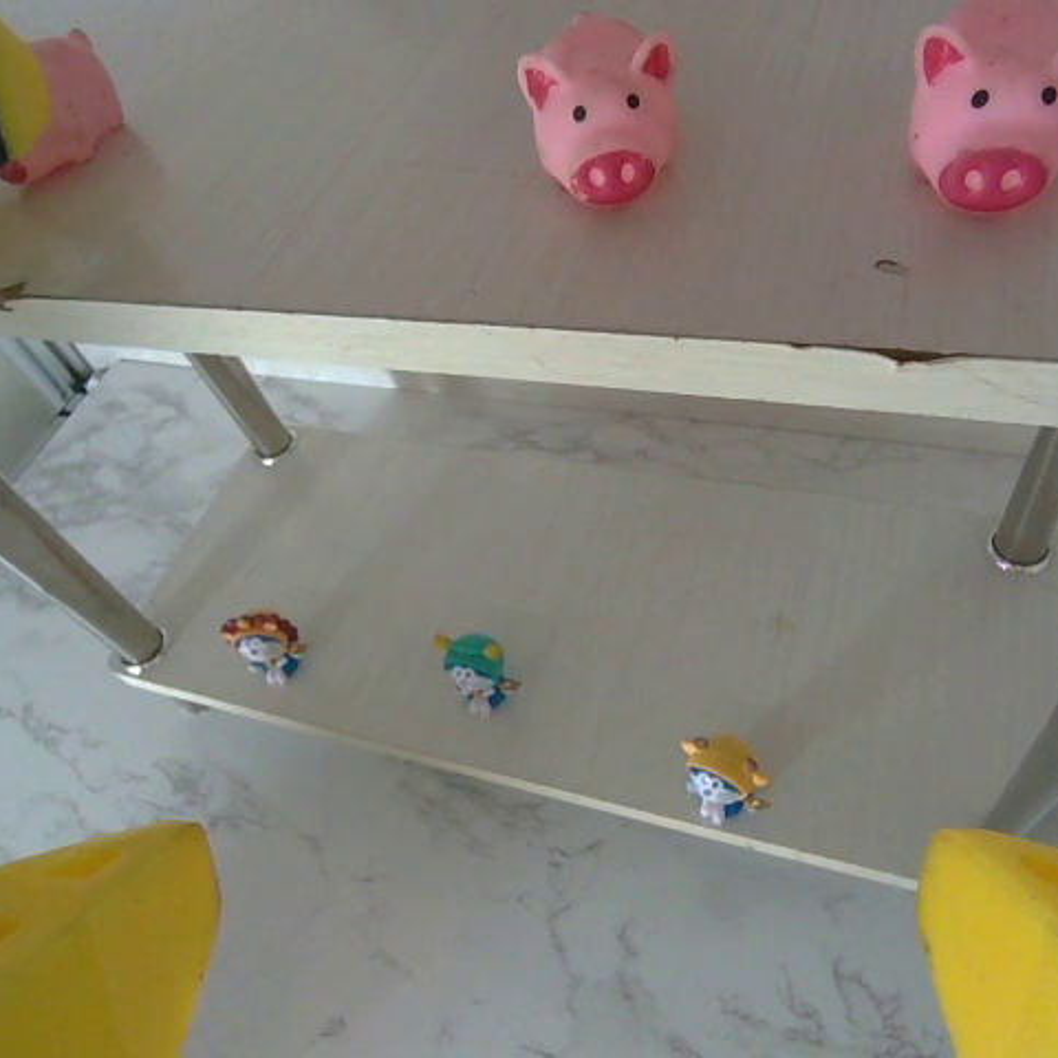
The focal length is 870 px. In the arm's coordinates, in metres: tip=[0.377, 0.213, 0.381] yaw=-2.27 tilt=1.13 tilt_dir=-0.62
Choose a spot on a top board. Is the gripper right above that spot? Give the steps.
Top board: pixel (325, 188)
Spot straight below the gripper: below the picture
Error right in the picture ≈ -0.065 m
Error up in the picture ≈ 0.178 m
Picture right, in the arm's axes = (cos(yaw), sin(yaw)) = (cos(-2.27), sin(-2.27)) = (-0.644, -0.765)
Picture up, in the arm's axes = (-sin(yaw), cos(yaw)) = (0.765, -0.644)
Move = error right × picture right + error up × picture up = -0.065 × (-0.644, -0.765) + 0.178 × (0.765, -0.644) = (0.178, -0.065) m
Goal = tip + move = (0.377, 0.213) + (0.178, -0.065) = (0.555, 0.148) m
Length of the move = √(0.178² + (-0.065)²) = 0.189 m
Lined up (within 0.02 m)? 0.189 ≥ 0.02, so no
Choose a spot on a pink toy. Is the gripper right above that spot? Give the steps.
Pink toy: pixel (598, 98)
Spot straight below the gripper: below the picture
Error right in the picture ≈ 0.009 m
Error up in the picture ≈ 0.150 m
Picture right, in the arm's axes = (cos(yaw), sin(yaw)) = (cos(-2.27), sin(-2.27)) = (-0.644, -0.765)
Picture up, in the arm's axes = (-sin(yaw), cos(yaw)) = (0.765, -0.644)
Move = error right × picture right + error up × picture up = 0.009 × (-0.644, -0.765) + 0.150 × (0.765, -0.644) = (0.109, -0.103) m
Goal = tip + move = (0.377, 0.213) + (0.109, -0.103) = (0.486, 0.110) m
Length of the move = √(0.109² + (-0.103)²) = 0.150 m
Lined up (within 0.02 m)? 0.150 ≥ 0.02, so no
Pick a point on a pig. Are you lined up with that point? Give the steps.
Pig: pixel (80, 82)
Spot straight below the gripper: below the picture
Error right in the picture ≈ -0.144 m
Error up in the picture ≈ 0.230 m
Picture right, in the arm's axes = (cos(yaw), sin(yaw)) = (cos(-2.27), sin(-2.27)) = (-0.644, -0.765)
Picture up, in the arm's axes = (-sin(yaw), cos(yaw)) = (0.765, -0.644)
Move = error right × picture right + error up × picture up = -0.144 × (-0.644, -0.765) + 0.230 × (0.765, -0.644) = (0.269, -0.038) m
Goal = tip + move = (0.377, 0.213) + (0.269, -0.038) = (0.646, 0.175) m
Length of the move = √(0.269² + (-0.038)²) = 0.272 m
Lined up (within 0.02 m)? 0.272 ≥ 0.02, so no
